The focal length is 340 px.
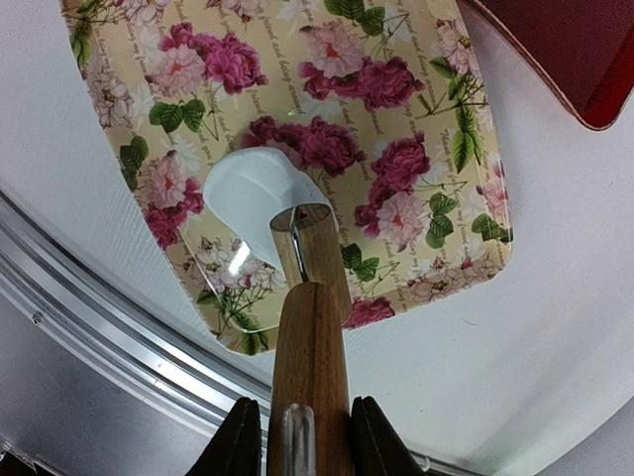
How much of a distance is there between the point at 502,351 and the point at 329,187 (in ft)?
0.68

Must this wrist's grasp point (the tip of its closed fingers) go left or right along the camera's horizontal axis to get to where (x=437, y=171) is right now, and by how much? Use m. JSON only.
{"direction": "right", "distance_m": 0.074}

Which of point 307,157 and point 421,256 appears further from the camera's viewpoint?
point 421,256

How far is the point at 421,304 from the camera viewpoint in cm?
21.6

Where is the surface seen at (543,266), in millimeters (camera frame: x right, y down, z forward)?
(179, 21, 220)

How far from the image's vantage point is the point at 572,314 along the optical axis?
0.783 feet

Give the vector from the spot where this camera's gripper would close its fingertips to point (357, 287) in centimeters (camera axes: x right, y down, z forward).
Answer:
(2.9, -1.9, 13.0)

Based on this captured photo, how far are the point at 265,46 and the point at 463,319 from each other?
0.757ft

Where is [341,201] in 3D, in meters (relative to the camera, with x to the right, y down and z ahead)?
(0.018, -0.022, 0.200)

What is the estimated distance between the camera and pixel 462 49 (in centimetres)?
16.1

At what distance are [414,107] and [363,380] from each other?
20.9 centimetres

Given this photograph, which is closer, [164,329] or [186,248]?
[186,248]

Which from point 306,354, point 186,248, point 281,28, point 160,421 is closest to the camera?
point 306,354

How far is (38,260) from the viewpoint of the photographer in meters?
0.22

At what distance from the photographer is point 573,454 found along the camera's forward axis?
1.118 ft

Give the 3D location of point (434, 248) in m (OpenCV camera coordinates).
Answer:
(0.081, 0.006, 0.213)

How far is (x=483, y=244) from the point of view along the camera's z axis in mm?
211

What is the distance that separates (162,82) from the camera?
0.17 m

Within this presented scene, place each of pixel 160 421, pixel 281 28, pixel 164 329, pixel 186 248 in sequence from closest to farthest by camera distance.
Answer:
pixel 281 28, pixel 186 248, pixel 164 329, pixel 160 421

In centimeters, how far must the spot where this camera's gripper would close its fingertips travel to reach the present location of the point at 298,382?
1.3

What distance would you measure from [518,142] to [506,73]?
0.04 meters

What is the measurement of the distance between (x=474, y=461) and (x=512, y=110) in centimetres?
39.2

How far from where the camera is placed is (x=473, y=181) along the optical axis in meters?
0.19

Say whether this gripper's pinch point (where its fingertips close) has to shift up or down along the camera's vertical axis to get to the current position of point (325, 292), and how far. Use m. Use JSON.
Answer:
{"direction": "up", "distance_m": 0.032}

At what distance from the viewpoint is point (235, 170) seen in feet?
0.57

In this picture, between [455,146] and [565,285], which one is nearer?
[455,146]

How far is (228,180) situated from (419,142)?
0.11 metres
